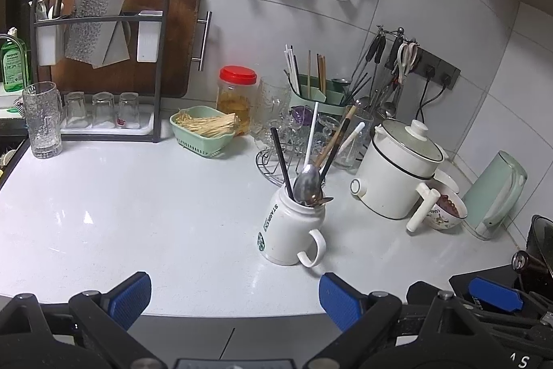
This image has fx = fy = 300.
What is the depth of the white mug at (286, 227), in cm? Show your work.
Real size ≈ 10.0 cm
Endpoints: (264, 219), (325, 243)
Size in pixels = √((325 − 264)² + (243 − 219)²) = 66 px
Depth = focal length × real size ÷ size in pixels = 300 × 10.0 ÷ 66 = 45.5 cm
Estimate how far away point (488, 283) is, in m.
0.188
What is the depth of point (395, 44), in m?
0.600
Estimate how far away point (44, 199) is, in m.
0.483
